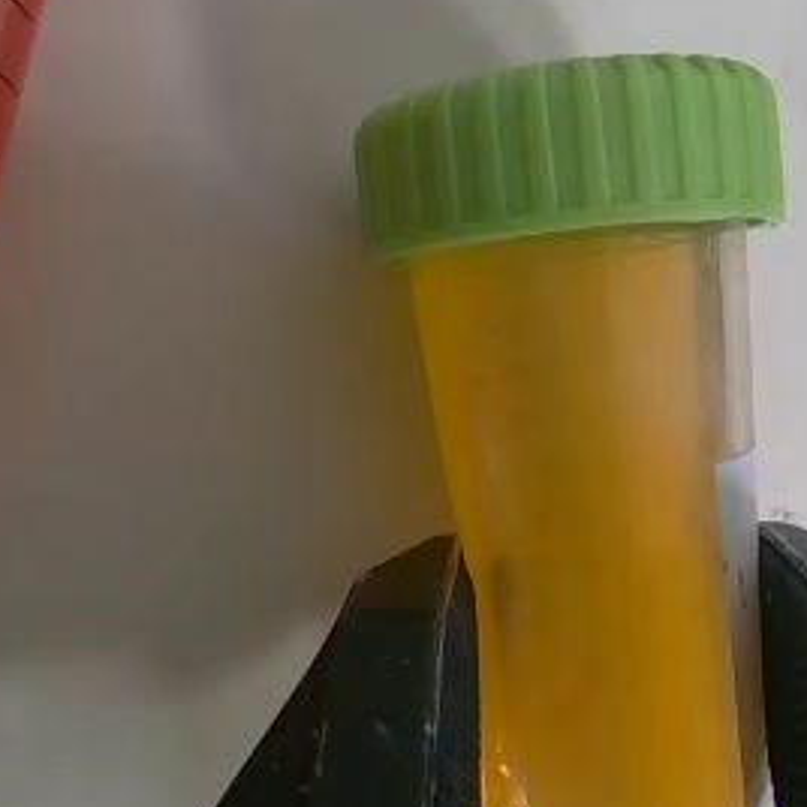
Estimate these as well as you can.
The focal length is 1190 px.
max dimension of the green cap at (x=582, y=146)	32 millimeters
